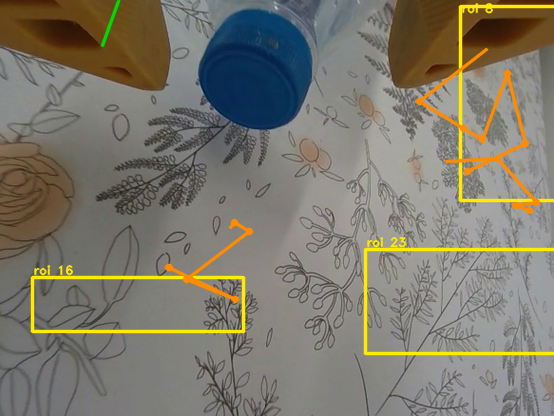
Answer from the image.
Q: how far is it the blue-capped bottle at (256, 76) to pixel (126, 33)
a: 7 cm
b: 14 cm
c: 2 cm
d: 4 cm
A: d
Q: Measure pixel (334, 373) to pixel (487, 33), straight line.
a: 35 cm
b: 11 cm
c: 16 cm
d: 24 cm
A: b
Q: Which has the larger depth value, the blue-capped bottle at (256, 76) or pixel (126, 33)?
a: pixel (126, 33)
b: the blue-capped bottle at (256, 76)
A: b
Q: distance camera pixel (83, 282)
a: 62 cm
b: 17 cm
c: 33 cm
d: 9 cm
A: d
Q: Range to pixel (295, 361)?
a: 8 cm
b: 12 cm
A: b
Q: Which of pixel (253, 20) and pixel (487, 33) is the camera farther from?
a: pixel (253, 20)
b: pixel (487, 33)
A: a
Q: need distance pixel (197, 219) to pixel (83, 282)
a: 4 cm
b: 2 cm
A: a
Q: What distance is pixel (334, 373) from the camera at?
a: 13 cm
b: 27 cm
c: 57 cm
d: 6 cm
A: a
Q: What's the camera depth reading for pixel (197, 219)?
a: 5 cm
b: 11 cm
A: b
